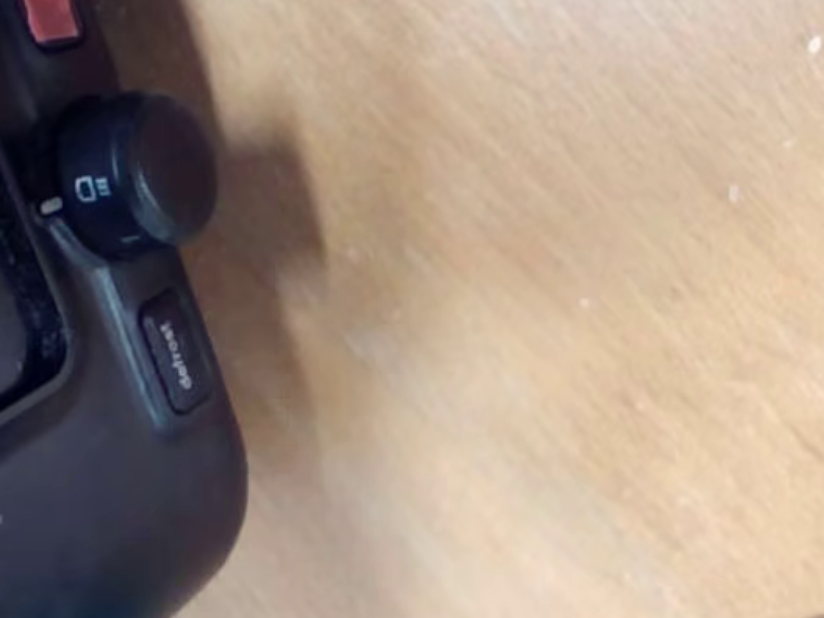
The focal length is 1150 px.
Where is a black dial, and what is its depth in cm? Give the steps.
Position in the image: (135, 157)
Edge pixels: (119, 95), (154, 248)
Size in pixels = √((154 − 119)² + (248 − 95)²) = 157 px
Actual size ≈ 3.4 cm
Distance = focal length × actual size / size in pixels = 1150 × 3.4 / 157 = 24.9 cm
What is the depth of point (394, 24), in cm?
29.4
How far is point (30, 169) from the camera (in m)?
0.26
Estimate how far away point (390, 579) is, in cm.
36.8
